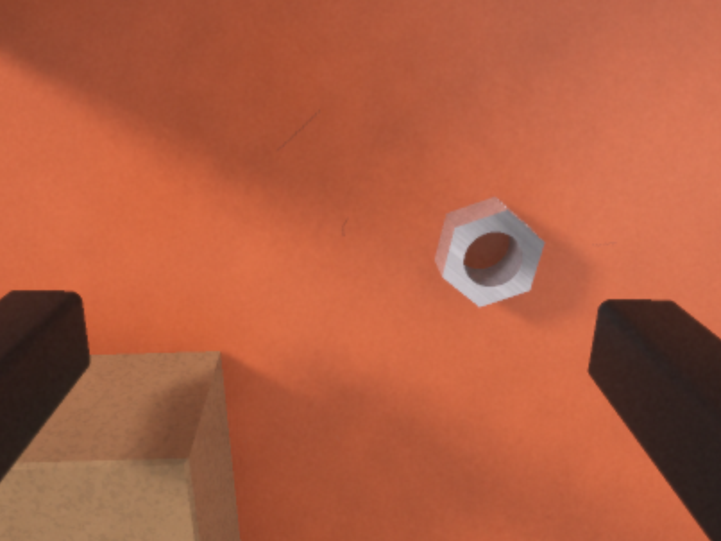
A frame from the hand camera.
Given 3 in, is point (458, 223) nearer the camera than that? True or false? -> False
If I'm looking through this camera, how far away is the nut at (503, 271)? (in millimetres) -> 142 mm
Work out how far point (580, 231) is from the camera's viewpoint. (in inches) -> 5.7 in
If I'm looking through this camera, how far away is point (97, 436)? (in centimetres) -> 12.1 cm
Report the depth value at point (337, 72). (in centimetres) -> 12.9 cm
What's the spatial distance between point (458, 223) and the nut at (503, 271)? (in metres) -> 0.017 m
